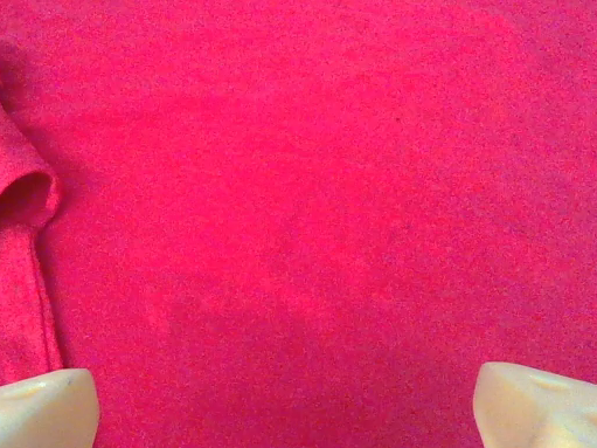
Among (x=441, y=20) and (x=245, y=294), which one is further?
(x=441, y=20)

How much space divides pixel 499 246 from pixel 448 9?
0.18m

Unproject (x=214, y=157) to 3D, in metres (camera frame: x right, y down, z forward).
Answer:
(-0.045, -0.035, 0.241)

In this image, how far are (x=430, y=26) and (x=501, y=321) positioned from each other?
0.20m

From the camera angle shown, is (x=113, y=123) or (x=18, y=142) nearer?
(x=18, y=142)

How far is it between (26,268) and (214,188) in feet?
0.31

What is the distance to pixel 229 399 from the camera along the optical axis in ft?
0.58

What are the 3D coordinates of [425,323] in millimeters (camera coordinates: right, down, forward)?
(53, 41, 193)

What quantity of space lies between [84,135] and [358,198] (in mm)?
155

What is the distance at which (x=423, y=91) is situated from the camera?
0.27m

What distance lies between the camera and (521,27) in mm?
300

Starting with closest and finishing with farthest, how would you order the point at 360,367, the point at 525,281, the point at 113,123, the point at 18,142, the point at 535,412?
the point at 535,412 < the point at 360,367 < the point at 525,281 < the point at 18,142 < the point at 113,123

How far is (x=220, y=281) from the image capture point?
20.3 cm

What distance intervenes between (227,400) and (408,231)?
0.361 ft

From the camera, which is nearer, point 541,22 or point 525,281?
point 525,281

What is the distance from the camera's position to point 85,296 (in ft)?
0.65

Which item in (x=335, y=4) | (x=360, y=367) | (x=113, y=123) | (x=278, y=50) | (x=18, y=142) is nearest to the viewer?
(x=360, y=367)

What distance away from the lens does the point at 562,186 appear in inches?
9.07

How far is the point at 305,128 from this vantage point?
0.25 m

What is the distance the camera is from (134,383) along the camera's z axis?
17.9 centimetres

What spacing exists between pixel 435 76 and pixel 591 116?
0.288 feet

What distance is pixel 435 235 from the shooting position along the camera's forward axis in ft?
0.71

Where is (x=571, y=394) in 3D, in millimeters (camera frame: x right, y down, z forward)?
(45, 28, 77)
